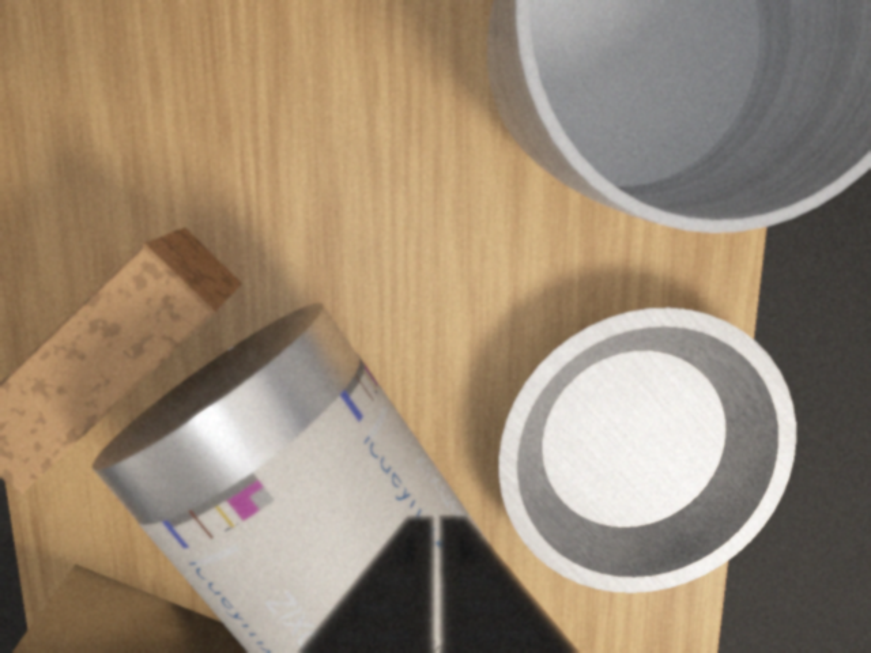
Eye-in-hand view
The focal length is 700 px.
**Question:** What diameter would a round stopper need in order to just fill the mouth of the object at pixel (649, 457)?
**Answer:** 8 centimeters.

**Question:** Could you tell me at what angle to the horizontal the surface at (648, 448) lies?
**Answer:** 0°.

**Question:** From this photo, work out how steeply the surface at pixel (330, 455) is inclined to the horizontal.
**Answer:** 37°.

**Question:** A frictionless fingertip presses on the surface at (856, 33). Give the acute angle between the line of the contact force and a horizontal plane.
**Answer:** 3°.

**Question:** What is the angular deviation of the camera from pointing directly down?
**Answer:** 15°.

